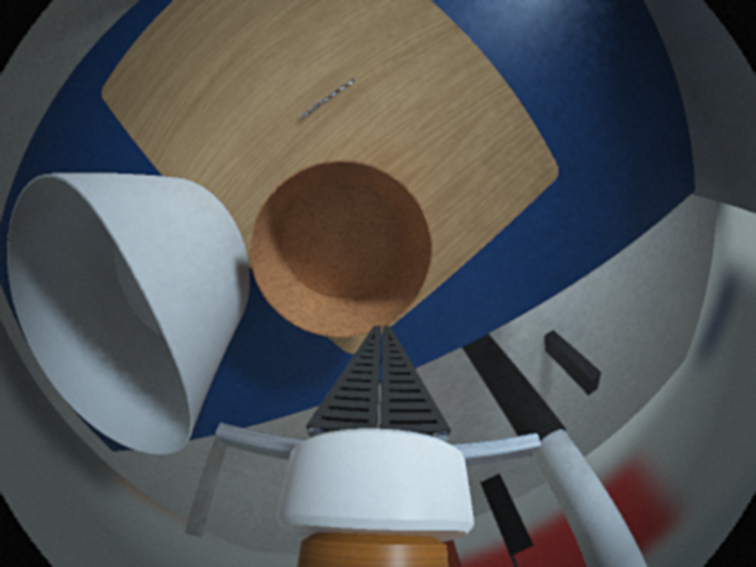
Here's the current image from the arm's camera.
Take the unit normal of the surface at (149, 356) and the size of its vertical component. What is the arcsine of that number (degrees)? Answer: 4
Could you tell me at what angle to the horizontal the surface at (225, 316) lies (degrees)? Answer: 86
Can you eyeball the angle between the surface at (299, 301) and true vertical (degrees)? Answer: 15
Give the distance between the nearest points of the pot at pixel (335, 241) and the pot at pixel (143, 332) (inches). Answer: 0.8
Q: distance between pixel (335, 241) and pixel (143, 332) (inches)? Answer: 9.6
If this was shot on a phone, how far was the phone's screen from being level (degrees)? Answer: 22
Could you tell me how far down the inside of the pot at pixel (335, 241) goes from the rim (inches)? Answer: 1.7
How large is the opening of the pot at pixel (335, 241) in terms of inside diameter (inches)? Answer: 4.9
